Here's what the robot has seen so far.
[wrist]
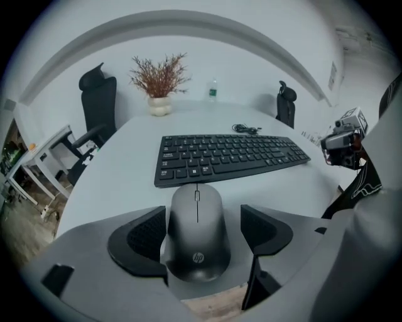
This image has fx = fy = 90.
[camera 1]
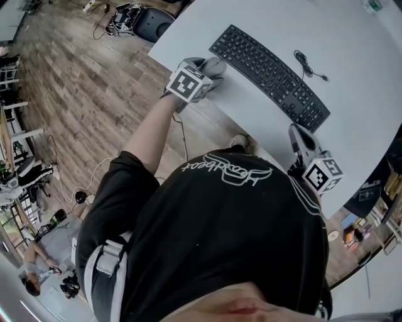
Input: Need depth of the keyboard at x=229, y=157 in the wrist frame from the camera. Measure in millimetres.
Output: Approximately 172mm.
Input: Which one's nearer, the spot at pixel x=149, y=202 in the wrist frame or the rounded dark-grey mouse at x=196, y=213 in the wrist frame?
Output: It looks like the rounded dark-grey mouse at x=196, y=213 in the wrist frame is nearer.
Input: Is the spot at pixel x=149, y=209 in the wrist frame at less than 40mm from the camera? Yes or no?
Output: no
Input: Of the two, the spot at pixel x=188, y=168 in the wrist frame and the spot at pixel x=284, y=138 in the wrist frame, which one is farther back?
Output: It's the spot at pixel x=284, y=138 in the wrist frame.
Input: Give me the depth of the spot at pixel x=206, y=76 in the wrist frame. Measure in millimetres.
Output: Approximately 664mm.
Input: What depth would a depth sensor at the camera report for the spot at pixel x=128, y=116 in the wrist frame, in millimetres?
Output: 721mm, roughly.
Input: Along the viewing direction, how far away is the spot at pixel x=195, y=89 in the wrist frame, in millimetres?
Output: The depth is 725mm.
